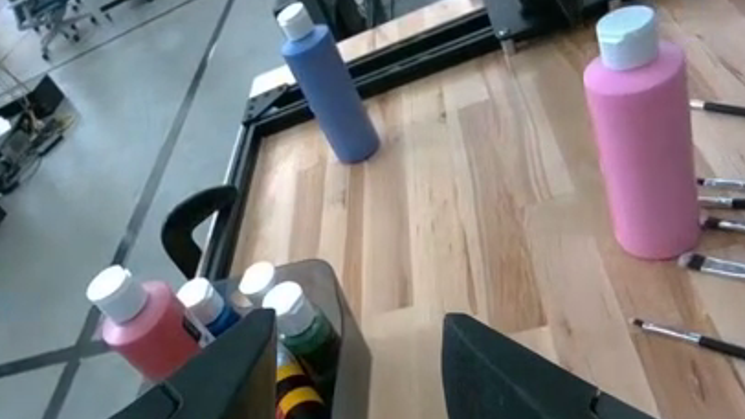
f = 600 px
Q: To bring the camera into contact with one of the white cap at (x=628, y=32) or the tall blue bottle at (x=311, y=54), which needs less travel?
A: the white cap
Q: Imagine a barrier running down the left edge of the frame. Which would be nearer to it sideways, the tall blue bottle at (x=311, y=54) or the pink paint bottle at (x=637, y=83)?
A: the tall blue bottle
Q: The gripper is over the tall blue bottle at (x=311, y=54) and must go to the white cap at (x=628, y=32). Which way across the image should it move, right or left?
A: right
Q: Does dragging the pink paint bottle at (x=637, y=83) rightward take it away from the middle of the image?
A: yes
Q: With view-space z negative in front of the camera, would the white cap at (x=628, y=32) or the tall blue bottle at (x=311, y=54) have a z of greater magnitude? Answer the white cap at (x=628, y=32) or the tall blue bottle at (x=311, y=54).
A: the tall blue bottle
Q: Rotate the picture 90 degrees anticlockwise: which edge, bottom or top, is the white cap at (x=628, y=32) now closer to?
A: top
